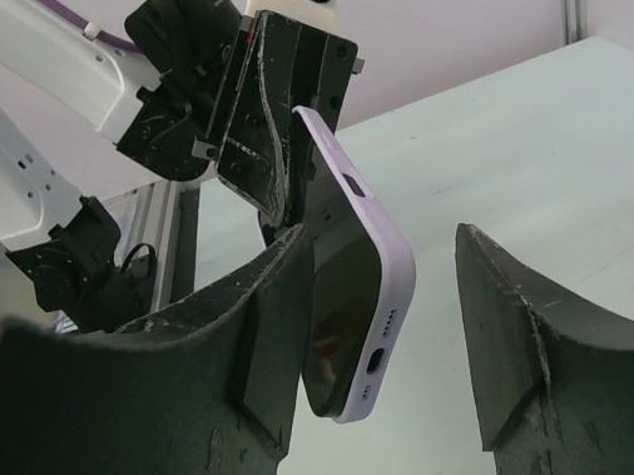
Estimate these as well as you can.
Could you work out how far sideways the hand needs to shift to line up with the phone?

Seen from the wrist camera, the phone is offset from the fingertips by 6 mm to the left.

